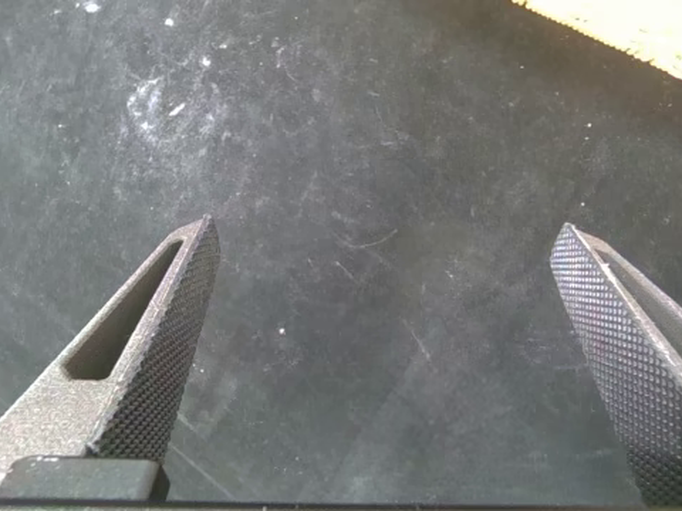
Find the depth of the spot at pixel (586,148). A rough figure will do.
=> Somewhere near 23 centimetres.
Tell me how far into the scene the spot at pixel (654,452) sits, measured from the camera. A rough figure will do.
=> 9 centimetres or so.
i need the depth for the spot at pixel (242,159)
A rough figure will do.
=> Approximately 29 centimetres.
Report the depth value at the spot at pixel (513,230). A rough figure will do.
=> The camera is 24 centimetres from the spot at pixel (513,230).
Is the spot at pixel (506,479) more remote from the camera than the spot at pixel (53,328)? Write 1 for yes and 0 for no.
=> 0
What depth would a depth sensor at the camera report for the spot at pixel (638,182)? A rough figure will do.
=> 23 centimetres.
